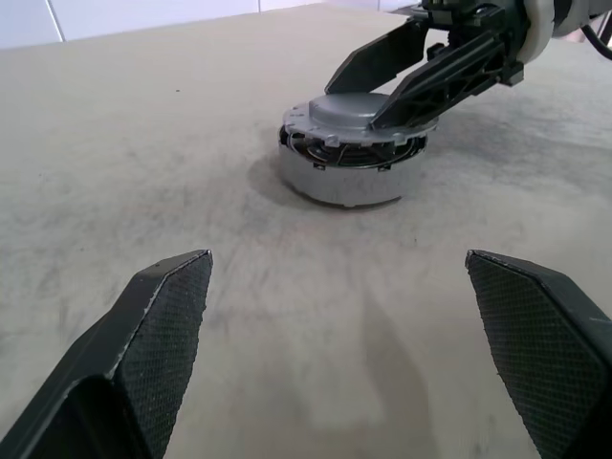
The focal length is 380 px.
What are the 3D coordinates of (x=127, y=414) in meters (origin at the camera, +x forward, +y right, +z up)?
(0.060, -0.028, -0.029)

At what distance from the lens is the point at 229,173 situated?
0.810 ft

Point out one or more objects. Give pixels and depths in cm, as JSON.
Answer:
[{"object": "motor housing", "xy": [348, 171], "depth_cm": 19.6}, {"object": "lid", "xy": [356, 113], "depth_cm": 19.7}]

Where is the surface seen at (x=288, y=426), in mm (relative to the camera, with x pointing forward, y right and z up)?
(122, -5, -63)

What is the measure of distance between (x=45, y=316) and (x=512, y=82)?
254mm

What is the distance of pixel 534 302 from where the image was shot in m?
0.074

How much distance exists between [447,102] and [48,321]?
0.211 metres

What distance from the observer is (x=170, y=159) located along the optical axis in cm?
26.2

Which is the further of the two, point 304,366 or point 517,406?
point 304,366

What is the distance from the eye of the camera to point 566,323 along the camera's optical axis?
0.212 ft

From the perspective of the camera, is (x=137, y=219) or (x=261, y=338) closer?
(x=261, y=338)

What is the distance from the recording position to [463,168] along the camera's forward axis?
0.827 ft

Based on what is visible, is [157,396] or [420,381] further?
[420,381]

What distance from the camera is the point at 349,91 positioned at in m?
0.239

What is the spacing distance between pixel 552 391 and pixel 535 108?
1.145 ft

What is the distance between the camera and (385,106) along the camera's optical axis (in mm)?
190

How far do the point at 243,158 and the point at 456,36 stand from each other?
0.150m

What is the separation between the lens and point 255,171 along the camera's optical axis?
0.248m
